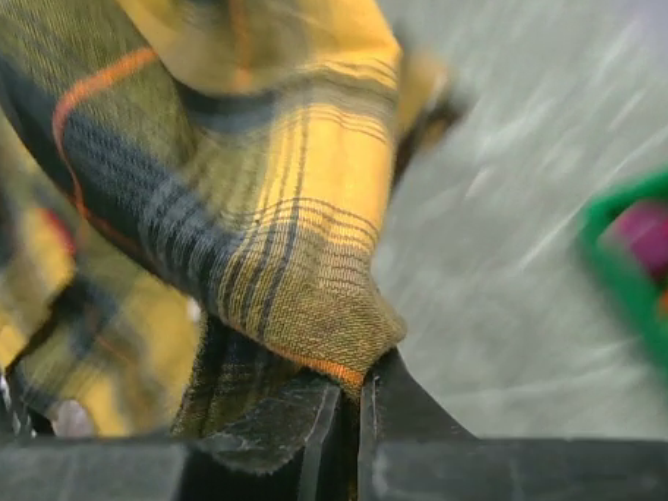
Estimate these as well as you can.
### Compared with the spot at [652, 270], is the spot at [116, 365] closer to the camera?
yes

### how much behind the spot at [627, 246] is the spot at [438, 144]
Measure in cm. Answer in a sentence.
That's about 11.5 centimetres.

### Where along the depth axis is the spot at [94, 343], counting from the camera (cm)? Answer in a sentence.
Its depth is about 30.8 centimetres.

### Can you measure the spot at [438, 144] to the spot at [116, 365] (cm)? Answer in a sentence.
That's roughly 41.5 centimetres.

